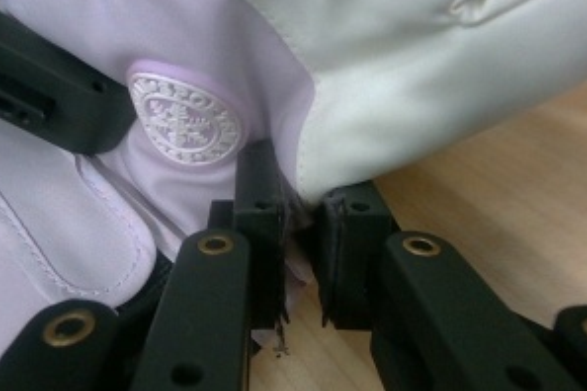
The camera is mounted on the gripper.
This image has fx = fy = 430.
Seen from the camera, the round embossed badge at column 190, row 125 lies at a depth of 8.3 cm.
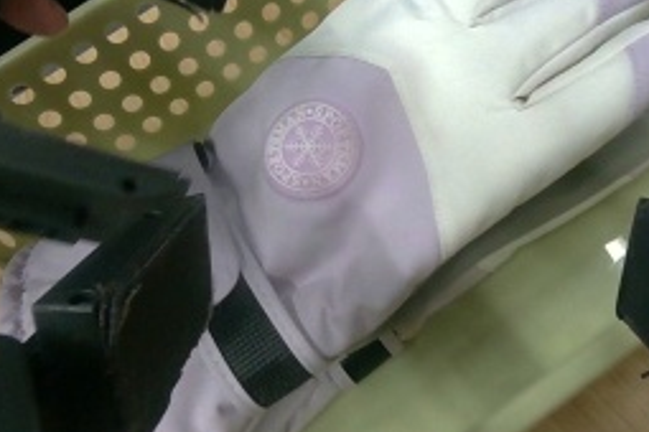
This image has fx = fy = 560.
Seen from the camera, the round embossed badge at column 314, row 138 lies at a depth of 16.2 cm.
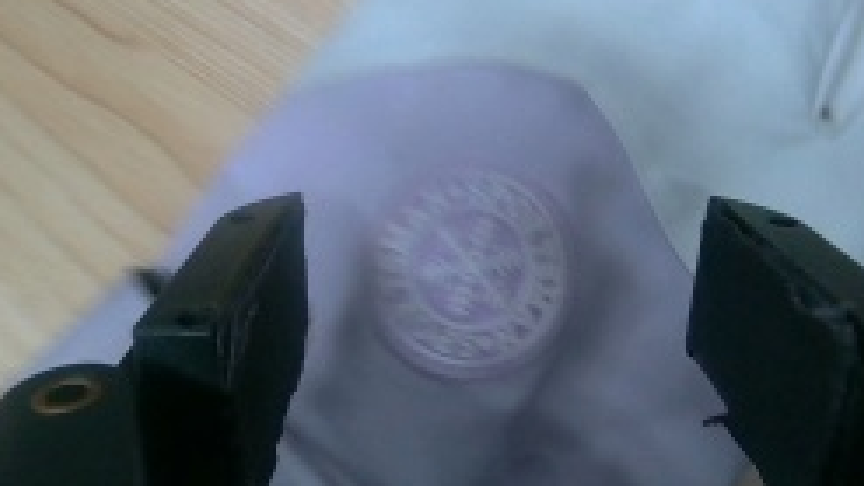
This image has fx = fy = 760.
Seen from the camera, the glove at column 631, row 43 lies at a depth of 15.8 cm.
